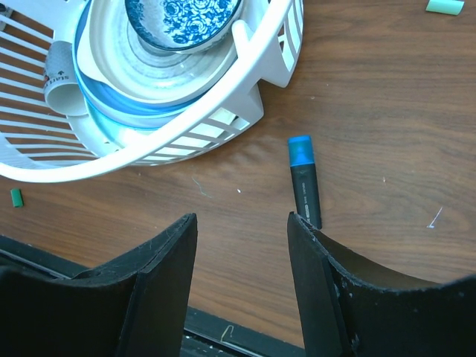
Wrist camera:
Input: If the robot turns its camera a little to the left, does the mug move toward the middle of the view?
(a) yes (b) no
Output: a
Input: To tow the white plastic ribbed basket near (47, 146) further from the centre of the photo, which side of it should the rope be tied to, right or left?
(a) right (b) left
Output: b
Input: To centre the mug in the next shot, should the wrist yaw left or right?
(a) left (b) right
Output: a
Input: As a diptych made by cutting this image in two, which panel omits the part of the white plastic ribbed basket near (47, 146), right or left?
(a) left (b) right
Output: b
